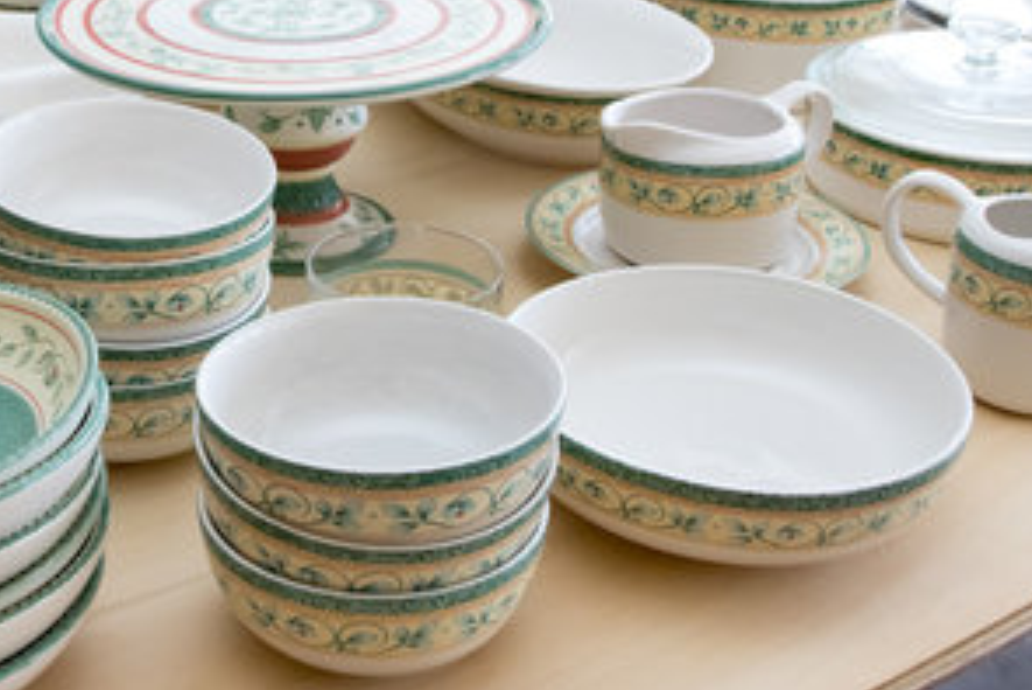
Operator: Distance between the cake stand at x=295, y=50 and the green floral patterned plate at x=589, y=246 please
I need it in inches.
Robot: 8in
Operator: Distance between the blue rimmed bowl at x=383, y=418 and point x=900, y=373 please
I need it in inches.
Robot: 10in
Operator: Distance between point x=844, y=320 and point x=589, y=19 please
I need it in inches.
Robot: 18in
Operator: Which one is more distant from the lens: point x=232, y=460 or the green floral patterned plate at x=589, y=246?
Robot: the green floral patterned plate at x=589, y=246
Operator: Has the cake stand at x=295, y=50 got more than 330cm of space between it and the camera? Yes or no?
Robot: no
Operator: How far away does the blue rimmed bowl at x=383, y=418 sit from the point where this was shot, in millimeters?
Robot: 1190mm
